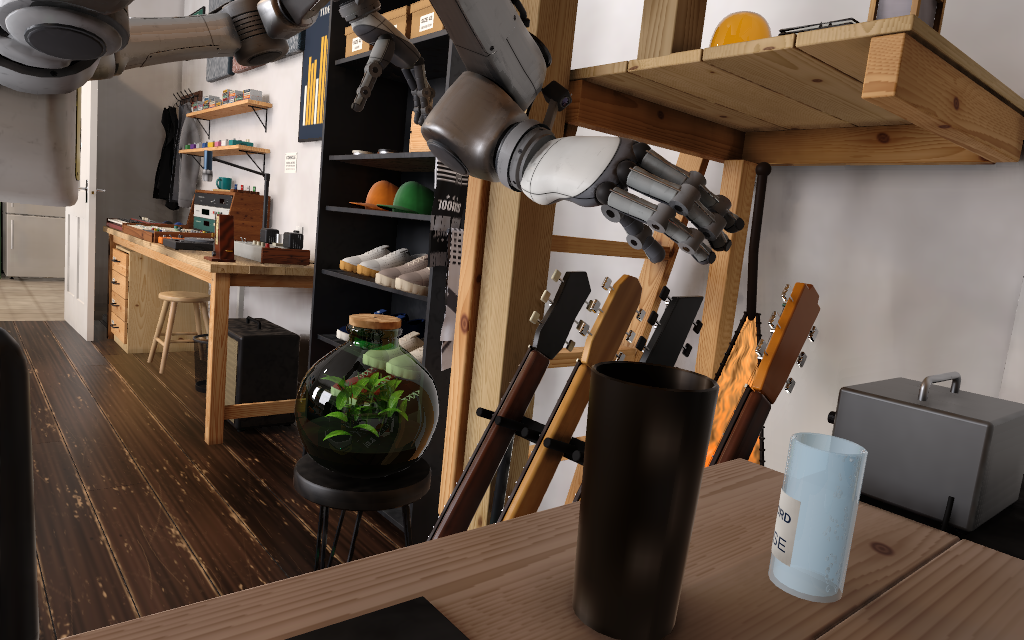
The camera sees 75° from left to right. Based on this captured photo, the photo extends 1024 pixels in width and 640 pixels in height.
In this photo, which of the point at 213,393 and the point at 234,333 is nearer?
the point at 213,393

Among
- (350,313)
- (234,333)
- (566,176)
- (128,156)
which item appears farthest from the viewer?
(128,156)

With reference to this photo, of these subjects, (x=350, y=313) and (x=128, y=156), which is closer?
(x=350, y=313)

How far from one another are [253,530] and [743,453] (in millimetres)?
1787

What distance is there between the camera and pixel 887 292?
133.4cm

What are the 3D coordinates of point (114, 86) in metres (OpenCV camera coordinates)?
(-3.033, -1.782, 5.059)

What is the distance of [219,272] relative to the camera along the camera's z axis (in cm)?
271.5

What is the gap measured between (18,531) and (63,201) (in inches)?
16.63

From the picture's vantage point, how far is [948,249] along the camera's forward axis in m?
1.252

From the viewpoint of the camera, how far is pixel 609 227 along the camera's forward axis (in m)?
1.895

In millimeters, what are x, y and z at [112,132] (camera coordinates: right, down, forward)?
(-3074, -1443, 5101)

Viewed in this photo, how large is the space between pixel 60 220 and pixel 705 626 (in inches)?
326.45

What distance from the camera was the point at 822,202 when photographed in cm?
143.2

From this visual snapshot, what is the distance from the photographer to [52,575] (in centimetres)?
178.1

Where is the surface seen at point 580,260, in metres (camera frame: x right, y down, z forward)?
(0.205, -0.178, 1.983)

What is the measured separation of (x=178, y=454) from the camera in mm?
2701

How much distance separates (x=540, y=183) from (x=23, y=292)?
7243 millimetres

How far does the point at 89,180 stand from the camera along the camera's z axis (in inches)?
170.42

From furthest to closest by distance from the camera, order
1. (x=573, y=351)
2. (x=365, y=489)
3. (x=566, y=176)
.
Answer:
(x=573, y=351)
(x=365, y=489)
(x=566, y=176)

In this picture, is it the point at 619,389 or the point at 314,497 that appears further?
the point at 314,497

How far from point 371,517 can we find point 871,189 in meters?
1.828

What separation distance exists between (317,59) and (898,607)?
3477 mm

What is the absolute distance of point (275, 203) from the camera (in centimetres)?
383.4
